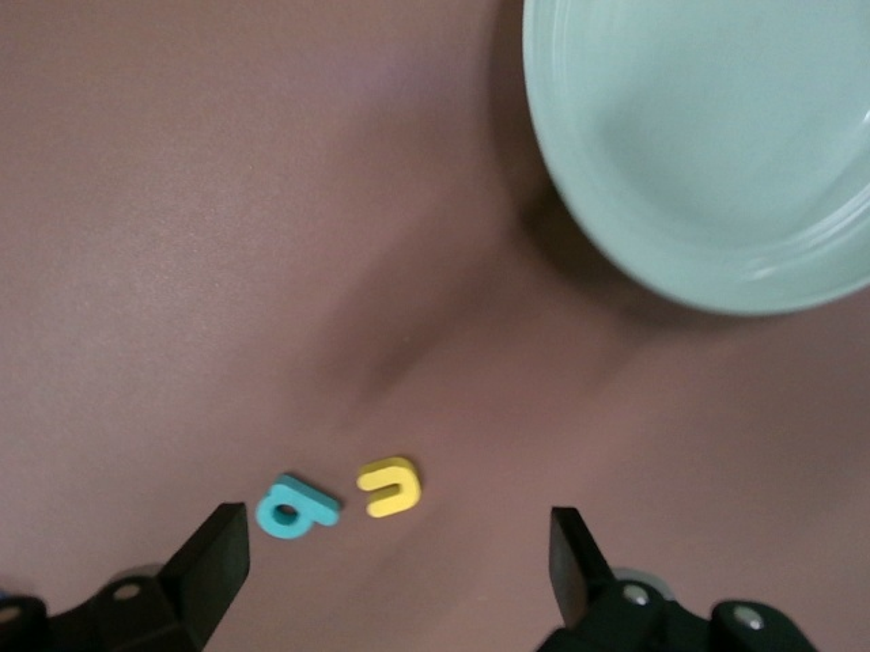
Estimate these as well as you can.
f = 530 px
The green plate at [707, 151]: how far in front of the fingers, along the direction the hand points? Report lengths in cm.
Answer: Roughly 5.7 cm.
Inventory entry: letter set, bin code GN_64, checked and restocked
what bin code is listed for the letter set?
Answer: The letter set is listed under bin code GN_64.
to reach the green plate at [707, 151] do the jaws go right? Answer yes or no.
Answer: Yes.
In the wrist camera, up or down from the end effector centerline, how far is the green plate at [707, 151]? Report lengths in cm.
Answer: Up by 12.4 cm.
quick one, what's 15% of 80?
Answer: 12
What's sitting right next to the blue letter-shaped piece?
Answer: A yellow letter-shaped piece is right next to it.
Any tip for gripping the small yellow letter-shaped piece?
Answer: Pinch it gently by its sides
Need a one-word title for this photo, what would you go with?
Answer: Letters
